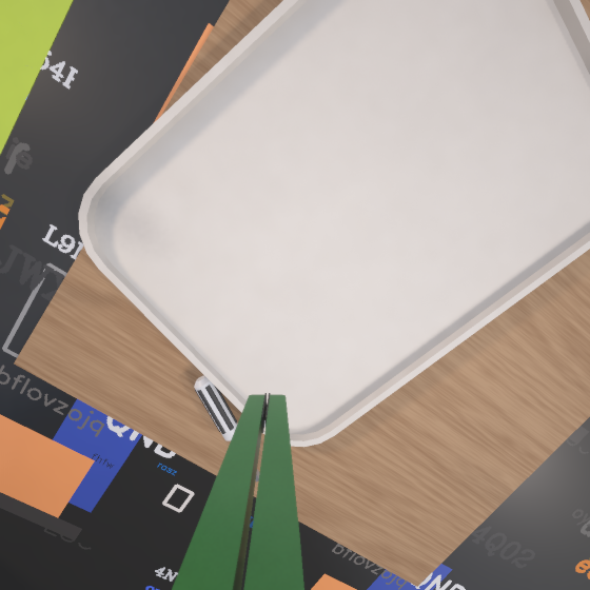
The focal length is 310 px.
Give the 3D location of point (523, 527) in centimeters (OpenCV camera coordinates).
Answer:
(19.6, 19.9, 26.3)

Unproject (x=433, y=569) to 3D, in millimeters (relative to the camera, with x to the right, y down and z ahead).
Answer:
(121, 239, 267)

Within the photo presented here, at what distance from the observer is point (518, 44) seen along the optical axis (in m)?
0.176

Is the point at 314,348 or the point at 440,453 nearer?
the point at 314,348

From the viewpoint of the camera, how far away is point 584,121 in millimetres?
187

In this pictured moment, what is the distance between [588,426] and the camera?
0.796ft

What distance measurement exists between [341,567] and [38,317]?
12.18 inches

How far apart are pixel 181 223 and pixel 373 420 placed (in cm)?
19.4

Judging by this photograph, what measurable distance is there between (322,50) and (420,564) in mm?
393

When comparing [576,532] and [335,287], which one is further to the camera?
[576,532]

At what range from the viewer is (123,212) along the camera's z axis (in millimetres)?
187

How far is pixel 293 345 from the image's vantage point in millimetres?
211

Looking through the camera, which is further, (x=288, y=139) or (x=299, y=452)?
(x=299, y=452)

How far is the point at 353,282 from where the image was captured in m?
0.203

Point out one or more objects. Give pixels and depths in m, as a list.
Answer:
- screwdriver [217,409]: 0.209 m
- tray [353,195]: 0.191 m

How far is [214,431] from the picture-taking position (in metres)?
0.227

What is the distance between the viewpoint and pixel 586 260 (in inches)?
8.29

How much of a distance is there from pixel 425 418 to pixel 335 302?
0.117m
